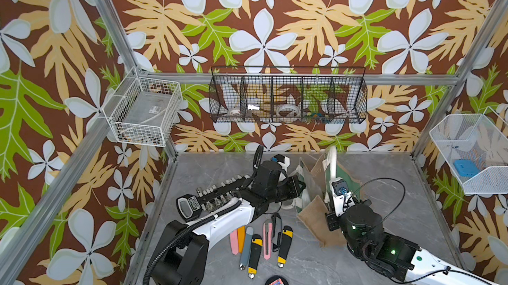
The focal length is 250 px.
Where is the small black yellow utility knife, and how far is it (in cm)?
(287, 233), 94.7 cm
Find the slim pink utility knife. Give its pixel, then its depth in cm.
(267, 227), 96.6 cm
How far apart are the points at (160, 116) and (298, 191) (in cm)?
52.0
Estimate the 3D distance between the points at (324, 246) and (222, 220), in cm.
48.3
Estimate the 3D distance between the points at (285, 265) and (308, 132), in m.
0.60
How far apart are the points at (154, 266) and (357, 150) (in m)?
1.07
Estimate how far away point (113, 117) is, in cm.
77.0
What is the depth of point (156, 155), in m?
1.11
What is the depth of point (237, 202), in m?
0.61
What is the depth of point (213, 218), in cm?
53.3
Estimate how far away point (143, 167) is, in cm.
101.3
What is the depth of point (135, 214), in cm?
96.0
